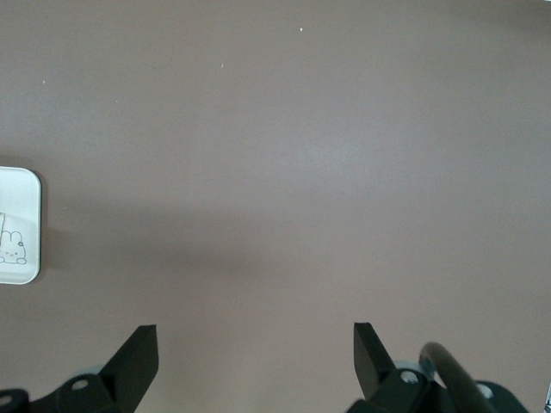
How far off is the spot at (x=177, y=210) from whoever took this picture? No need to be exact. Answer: 63 cm
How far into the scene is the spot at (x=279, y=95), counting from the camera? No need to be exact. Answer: 61 cm
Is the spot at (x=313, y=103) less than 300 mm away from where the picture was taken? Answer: no
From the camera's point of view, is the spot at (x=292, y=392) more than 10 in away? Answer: yes
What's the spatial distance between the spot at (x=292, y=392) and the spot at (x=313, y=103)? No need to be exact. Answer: 57 cm
